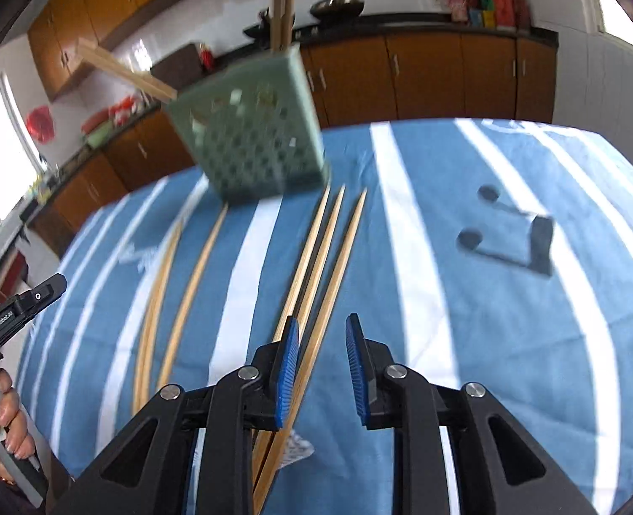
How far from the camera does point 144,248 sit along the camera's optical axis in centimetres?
28.7

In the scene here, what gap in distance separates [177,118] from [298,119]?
0.374 feet

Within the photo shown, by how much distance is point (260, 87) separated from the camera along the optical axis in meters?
0.17

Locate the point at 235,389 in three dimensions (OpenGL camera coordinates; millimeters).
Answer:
(-25, -40, -69)

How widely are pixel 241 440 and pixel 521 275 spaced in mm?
189

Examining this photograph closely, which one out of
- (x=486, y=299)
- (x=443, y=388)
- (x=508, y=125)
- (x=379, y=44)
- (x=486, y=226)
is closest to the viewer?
(x=443, y=388)

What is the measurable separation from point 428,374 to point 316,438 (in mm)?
71

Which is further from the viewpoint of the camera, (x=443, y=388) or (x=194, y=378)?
(x=194, y=378)

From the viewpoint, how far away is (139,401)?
14.9 centimetres

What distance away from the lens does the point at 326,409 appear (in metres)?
0.13

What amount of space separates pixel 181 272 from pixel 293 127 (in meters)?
0.17

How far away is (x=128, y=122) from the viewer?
4.059 ft

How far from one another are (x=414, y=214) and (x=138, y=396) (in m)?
0.28

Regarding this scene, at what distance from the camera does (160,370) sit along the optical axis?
0.17m

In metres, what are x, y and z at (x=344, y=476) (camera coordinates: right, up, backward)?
(0.013, -0.114, -0.099)

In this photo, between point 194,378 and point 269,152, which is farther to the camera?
point 269,152

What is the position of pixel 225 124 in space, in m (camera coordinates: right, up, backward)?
(-0.082, 0.119, -0.202)

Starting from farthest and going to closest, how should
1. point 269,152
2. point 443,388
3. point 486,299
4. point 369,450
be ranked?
point 269,152, point 486,299, point 369,450, point 443,388

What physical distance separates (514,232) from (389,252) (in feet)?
0.36

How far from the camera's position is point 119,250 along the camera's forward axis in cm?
31.0

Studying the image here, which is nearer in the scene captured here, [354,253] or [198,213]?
[354,253]

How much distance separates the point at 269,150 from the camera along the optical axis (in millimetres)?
226

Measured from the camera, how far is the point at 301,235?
221 millimetres
